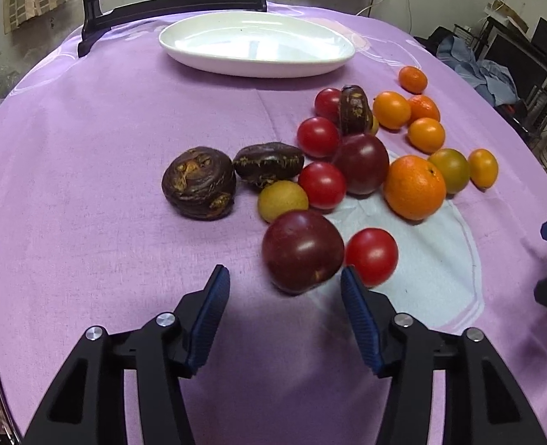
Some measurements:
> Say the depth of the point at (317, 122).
16.6 cm
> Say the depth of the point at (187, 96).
20.5 cm
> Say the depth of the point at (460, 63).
73.8 cm
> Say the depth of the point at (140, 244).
12.8 cm
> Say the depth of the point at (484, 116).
30.2 cm
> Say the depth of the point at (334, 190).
14.2 cm
